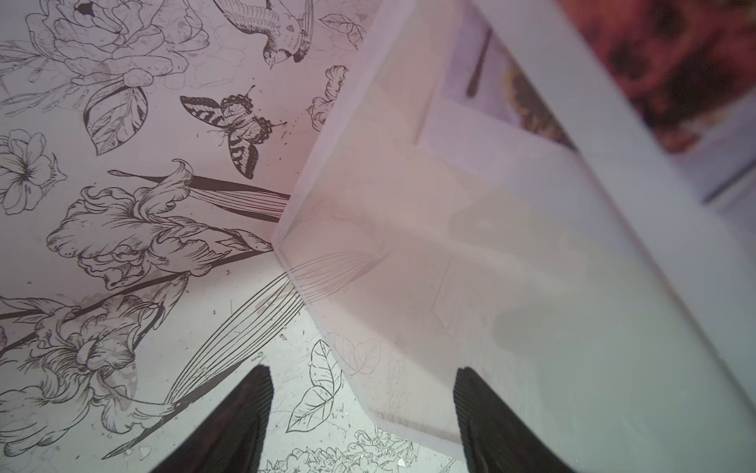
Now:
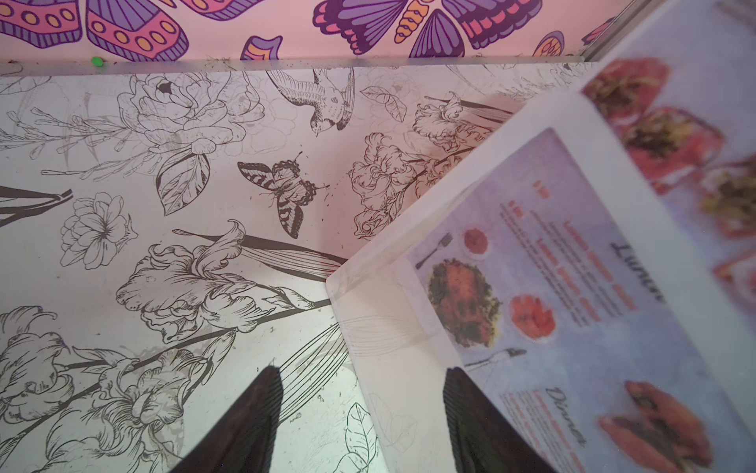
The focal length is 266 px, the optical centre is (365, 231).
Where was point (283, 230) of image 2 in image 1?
[236, 170]
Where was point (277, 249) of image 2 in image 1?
[230, 190]
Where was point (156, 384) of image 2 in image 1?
[102, 330]
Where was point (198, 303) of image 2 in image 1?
[143, 247]
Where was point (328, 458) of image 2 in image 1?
[293, 392]
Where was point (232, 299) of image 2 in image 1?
[182, 243]
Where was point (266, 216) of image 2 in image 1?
[216, 155]
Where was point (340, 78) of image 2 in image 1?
[297, 4]
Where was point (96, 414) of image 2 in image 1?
[36, 363]
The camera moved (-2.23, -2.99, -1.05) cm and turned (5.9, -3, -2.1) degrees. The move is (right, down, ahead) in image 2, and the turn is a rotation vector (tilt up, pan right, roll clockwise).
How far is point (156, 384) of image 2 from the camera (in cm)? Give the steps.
Same point in image 1: (102, 330)
Lens distortion: small, but non-square pixels can throw off triangulation
Estimated depth: about 20.6 cm
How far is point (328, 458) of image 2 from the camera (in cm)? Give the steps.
Same point in image 1: (293, 392)
Lens distortion: small, but non-square pixels can throw off triangulation
Estimated depth: about 21.4 cm
